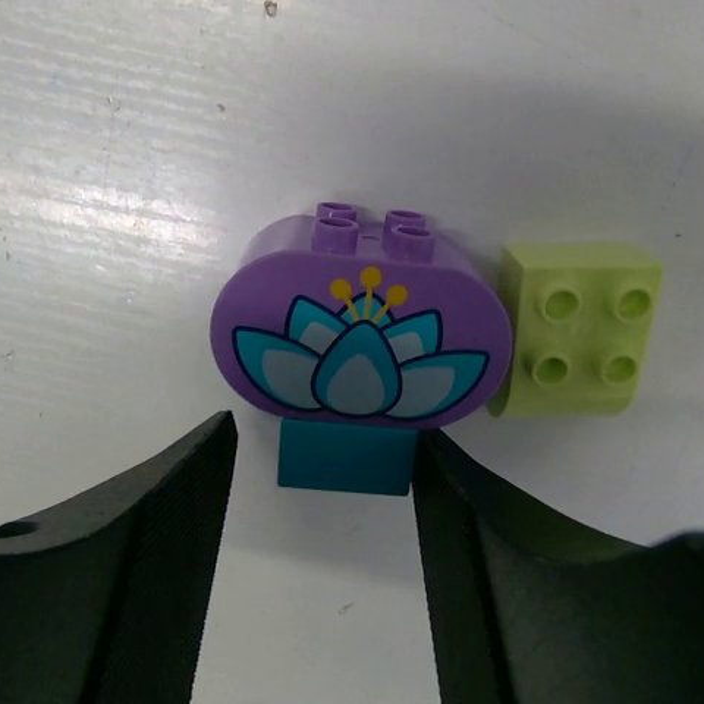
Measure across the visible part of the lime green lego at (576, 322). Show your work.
Real span ≈ 4.1 cm
Edges: (568, 412), (584, 242)
Apparent span = √((584 - 568)² + (412 - 242)²) = 171 px
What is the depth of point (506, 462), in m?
0.167
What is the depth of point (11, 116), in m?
0.127
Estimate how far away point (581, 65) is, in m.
0.122
